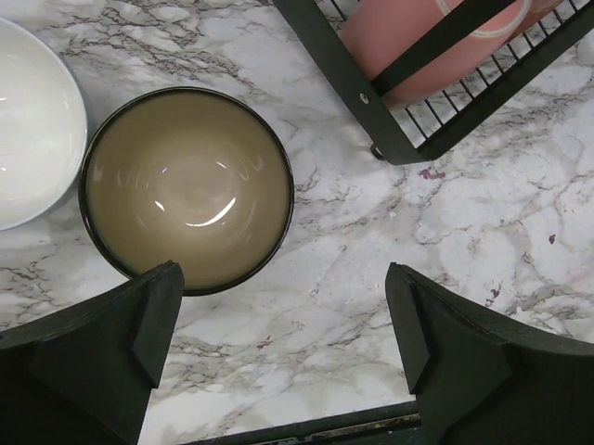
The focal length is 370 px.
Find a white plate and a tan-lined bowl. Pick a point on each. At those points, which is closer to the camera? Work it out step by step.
White plate: pixel (42, 106), depth ≈ 23.9 cm
Tan-lined bowl: pixel (187, 180), depth ≈ 26.5 cm
Depths: 23.9 < 26.5
Closer: white plate
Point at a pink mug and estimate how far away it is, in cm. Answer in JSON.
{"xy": [382, 28], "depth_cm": 20.5}
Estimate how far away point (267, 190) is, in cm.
24.3
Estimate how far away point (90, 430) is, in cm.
8.6
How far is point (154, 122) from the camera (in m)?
0.223
